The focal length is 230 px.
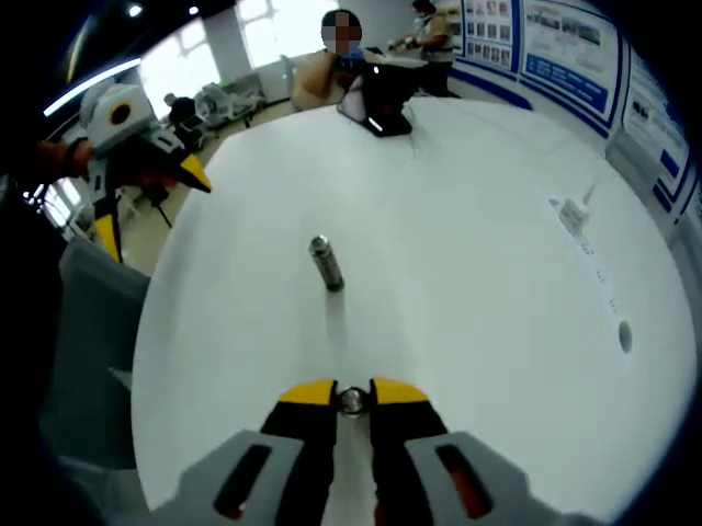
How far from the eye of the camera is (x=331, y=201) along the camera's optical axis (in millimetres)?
259

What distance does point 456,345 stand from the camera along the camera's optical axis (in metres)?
0.156

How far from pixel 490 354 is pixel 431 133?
1.213 ft

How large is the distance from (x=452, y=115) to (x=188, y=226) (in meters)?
0.564

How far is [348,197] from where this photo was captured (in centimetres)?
25.9

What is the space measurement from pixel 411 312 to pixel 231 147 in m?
0.531

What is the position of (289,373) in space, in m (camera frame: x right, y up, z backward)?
(-0.050, -0.078, -0.159)

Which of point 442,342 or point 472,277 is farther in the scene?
point 472,277

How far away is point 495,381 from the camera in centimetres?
13.5

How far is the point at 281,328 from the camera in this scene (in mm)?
181

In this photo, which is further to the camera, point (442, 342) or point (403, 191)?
point (403, 191)

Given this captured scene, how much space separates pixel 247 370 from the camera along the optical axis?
6.37 inches

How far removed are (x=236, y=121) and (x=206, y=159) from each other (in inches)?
57.55

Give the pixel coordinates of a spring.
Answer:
(351, 402)

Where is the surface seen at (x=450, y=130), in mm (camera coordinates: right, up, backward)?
(179, 265, -347)

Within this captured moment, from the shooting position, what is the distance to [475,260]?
19.4cm

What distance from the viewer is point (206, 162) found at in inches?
86.26

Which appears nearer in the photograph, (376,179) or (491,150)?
(376,179)
